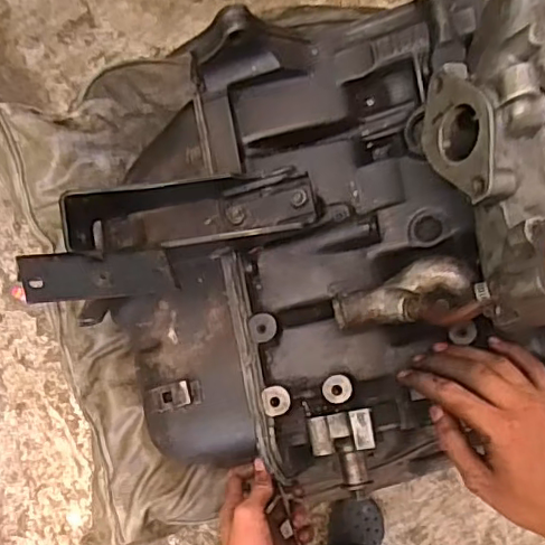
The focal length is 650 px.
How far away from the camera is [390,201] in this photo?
21.72 inches

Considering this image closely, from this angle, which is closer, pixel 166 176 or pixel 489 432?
pixel 489 432

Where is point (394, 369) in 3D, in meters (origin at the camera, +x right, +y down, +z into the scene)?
(0.096, 0.081, 0.528)

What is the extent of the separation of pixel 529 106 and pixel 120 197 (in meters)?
0.288

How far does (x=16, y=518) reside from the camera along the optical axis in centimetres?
111.3

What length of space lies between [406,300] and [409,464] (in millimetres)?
306

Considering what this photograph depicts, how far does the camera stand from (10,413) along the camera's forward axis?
1.159m

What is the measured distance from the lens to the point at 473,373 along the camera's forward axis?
46.5 centimetres

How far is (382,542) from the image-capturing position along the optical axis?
119.0 centimetres

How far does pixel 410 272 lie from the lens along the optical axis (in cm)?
51.0

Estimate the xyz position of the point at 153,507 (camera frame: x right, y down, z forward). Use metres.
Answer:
(-0.123, 0.245, 0.636)

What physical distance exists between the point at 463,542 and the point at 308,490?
668 mm

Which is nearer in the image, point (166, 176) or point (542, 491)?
point (542, 491)

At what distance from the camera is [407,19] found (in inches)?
22.64

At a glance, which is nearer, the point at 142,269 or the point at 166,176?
the point at 142,269

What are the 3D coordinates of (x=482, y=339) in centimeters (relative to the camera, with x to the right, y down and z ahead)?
(15.4, 5.4, 50.2)

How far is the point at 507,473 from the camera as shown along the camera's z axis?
1.422 feet

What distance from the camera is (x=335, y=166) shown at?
1.888 feet

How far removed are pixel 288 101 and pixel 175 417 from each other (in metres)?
0.284

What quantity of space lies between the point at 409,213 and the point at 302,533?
11.91 inches

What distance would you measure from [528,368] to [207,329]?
0.253 meters
